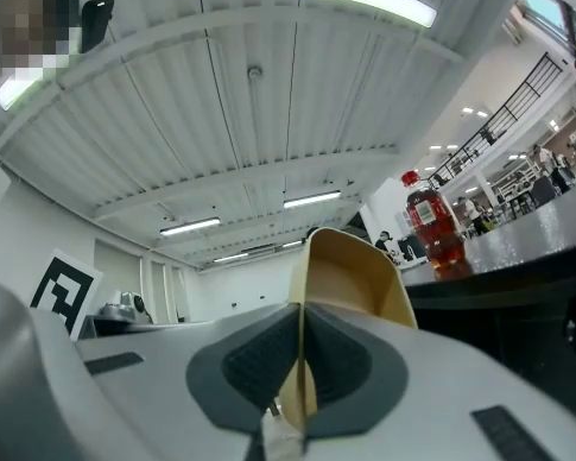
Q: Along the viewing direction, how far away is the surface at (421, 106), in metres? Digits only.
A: 1.91
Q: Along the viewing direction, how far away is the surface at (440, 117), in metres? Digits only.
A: 1.74
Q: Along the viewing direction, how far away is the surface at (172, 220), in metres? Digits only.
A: 3.17
